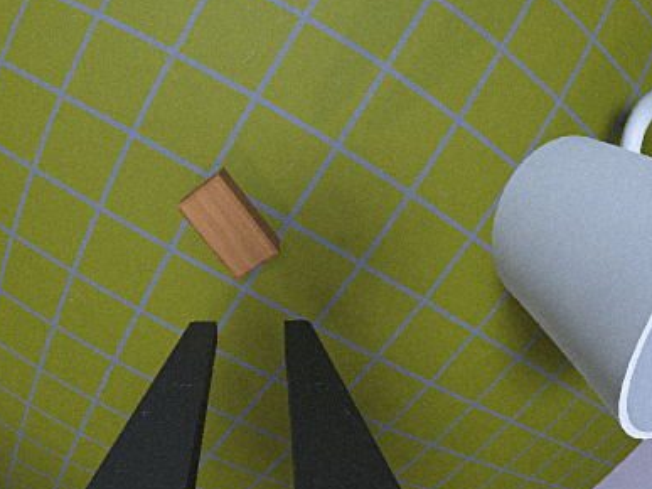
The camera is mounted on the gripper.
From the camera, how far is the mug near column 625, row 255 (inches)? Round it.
4 inches
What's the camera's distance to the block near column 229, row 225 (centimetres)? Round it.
16 centimetres
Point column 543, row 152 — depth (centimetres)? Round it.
17 centimetres
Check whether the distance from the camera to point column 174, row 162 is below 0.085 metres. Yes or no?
no
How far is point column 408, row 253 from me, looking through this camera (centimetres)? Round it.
19 centimetres
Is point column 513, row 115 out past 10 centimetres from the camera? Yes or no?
yes
